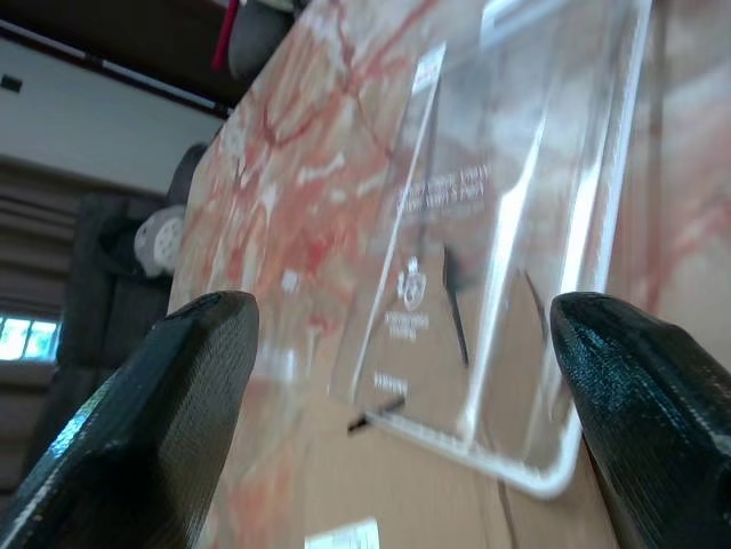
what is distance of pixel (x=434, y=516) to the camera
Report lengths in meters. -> Looks like 0.151 m.
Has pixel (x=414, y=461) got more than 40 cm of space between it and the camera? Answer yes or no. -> no
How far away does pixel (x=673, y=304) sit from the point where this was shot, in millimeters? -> Roughly 119 mm.
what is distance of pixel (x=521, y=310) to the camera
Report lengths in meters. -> Approximately 0.152 m.
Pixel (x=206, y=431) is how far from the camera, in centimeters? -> 7.3 cm from the camera.
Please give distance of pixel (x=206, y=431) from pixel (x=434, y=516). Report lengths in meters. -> Roughly 0.107 m in a straight line.
